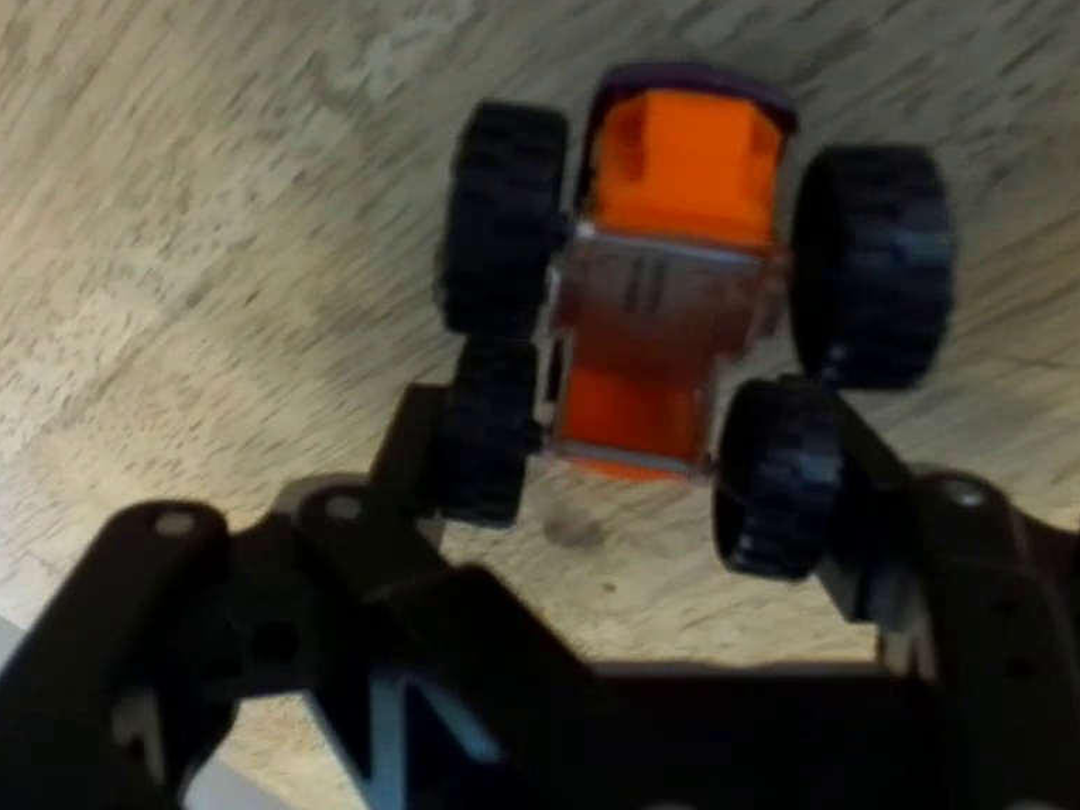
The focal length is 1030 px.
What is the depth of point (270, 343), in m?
0.207
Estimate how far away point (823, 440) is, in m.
0.128
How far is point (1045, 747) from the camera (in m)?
0.076
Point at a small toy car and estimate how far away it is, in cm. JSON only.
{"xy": [624, 275], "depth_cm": 12.9}
